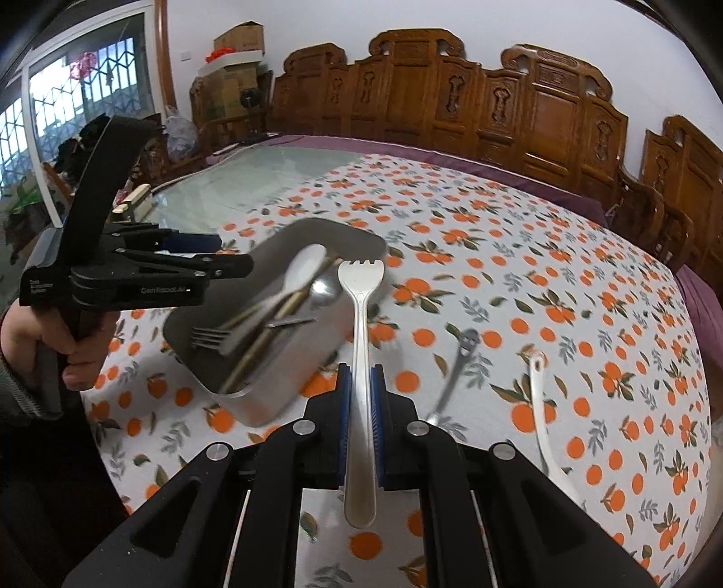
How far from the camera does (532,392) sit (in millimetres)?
197

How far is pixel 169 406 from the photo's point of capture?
198 millimetres

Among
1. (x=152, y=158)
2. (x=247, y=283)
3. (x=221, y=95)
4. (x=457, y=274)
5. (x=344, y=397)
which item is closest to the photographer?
(x=344, y=397)

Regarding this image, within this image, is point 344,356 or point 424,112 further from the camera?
point 424,112

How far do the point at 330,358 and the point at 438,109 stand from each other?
1.310 m

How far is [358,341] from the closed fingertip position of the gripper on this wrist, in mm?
19

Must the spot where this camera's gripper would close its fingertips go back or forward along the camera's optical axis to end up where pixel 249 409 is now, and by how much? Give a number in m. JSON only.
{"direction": "forward", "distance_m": 0.041}

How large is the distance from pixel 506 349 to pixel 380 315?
0.420 ft

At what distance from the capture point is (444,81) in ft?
3.101

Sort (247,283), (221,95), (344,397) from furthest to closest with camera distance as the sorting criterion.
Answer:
(221,95) → (247,283) → (344,397)

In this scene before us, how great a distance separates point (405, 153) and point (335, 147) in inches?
13.84

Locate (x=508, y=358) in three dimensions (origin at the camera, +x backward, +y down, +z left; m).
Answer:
(-0.227, 0.048, -0.137)

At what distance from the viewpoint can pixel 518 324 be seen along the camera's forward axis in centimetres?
25.4

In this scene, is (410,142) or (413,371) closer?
(413,371)

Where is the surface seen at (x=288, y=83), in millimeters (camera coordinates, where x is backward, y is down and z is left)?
(-1400, -1505, 488)

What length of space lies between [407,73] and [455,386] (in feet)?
4.806

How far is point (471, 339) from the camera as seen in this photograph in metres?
0.246

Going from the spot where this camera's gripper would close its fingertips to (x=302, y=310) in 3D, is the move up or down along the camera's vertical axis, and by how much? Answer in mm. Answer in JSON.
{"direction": "up", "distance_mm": 32}

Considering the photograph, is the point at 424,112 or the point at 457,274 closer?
the point at 457,274

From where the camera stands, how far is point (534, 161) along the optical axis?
892 mm

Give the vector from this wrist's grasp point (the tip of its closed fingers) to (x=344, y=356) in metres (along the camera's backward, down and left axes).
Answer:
(-0.110, 0.008, 0.015)

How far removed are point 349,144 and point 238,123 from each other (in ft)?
2.976

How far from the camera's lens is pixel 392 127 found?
1203mm

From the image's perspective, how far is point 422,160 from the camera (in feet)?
3.270

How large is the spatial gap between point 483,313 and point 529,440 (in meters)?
0.138

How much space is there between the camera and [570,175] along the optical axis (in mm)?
817

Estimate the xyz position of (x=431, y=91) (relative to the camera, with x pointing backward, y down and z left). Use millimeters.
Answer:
(-1006, -1017, -342)
